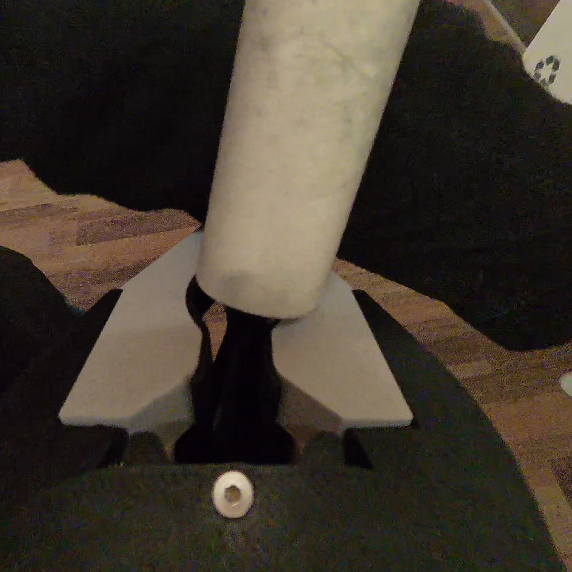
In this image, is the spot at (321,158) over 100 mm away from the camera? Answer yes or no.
no
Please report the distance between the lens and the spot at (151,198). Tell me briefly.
The distance from the camera to the spot at (151,198) is 123 mm.
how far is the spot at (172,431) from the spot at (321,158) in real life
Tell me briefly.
The estimated distance from the spot at (172,431) to the spot at (321,158) is 61 mm.
